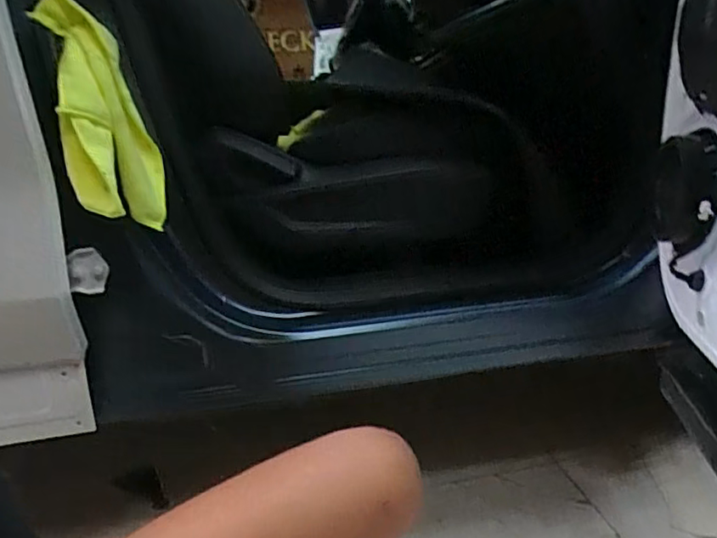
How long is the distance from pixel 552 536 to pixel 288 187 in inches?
31.66

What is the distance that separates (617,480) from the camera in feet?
3.654

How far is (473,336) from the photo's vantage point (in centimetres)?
95.2

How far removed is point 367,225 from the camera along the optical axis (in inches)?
43.09

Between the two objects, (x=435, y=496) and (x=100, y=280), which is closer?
(x=100, y=280)

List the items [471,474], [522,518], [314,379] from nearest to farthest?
[314,379] < [522,518] < [471,474]

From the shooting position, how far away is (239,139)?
39.49 inches

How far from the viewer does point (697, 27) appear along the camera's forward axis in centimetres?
68.6

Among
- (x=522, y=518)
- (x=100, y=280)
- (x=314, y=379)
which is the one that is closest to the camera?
(x=100, y=280)

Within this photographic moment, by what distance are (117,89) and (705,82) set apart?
2.500 feet

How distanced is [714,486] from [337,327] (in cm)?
80.9

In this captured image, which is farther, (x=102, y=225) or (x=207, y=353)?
(x=207, y=353)

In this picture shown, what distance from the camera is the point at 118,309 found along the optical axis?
2.755ft

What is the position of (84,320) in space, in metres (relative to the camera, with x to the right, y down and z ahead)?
(-0.402, 0.076, 0.832)

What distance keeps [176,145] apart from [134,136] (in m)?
0.178

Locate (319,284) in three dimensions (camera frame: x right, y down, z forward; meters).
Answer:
(-0.069, 0.027, 0.996)

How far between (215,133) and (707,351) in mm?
808

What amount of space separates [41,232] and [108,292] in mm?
157

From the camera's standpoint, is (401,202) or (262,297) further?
(401,202)

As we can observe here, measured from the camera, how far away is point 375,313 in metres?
0.964

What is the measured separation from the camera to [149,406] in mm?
956

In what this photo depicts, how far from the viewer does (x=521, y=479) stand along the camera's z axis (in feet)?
3.781

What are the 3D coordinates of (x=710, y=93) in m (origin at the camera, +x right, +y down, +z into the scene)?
(0.427, -0.213, 0.662)
